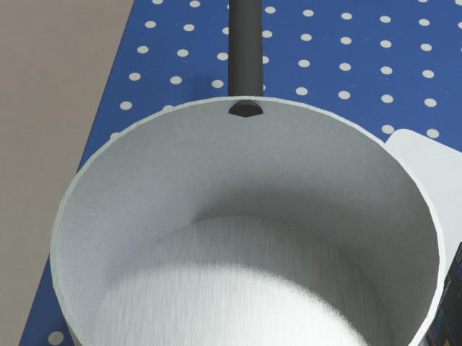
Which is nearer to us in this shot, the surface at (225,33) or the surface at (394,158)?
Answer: The surface at (394,158).
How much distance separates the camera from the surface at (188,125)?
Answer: 0.454 m.
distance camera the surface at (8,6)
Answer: 2.091 m.
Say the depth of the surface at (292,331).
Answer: 0.470 m.
